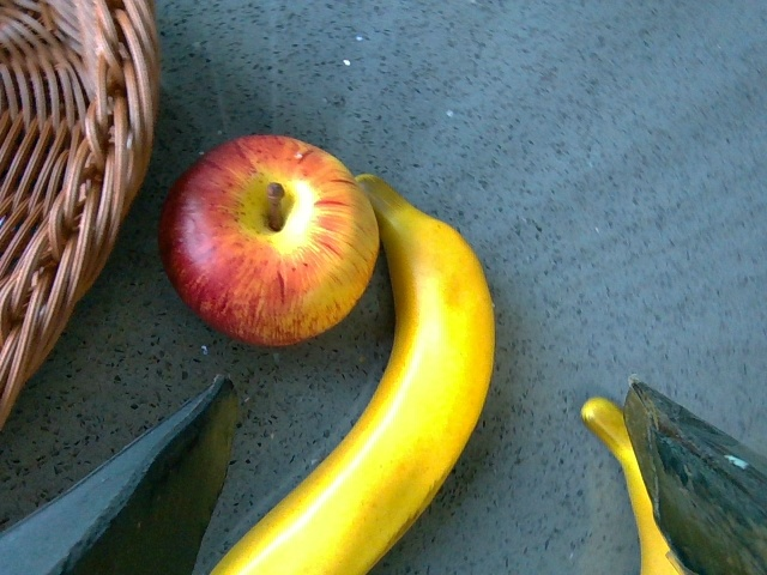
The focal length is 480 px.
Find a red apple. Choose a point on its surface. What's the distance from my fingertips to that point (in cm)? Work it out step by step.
Where the fingertips would meet: pixel (424, 394), depth ~ 10.2 cm
Red apple: pixel (270, 240), depth ~ 14.7 cm
Ahead = object depth - fingertip depth = 14.7 - 10.2 = 4.5 cm
Right of the fingertips ~ -4.3 cm
Down from the fingertips ~ -3.8 cm
Distance = sqrt(ahead**2 + right**2 + down**2) = sqrt(4.5**2 + (-4.3)**2 + (-3.8)**2) = 7.3 cm
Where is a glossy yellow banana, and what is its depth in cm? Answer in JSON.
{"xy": [444, 347], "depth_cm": 17.4}
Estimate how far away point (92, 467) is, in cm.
17.7
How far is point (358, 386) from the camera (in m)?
0.20
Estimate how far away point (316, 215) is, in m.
0.15
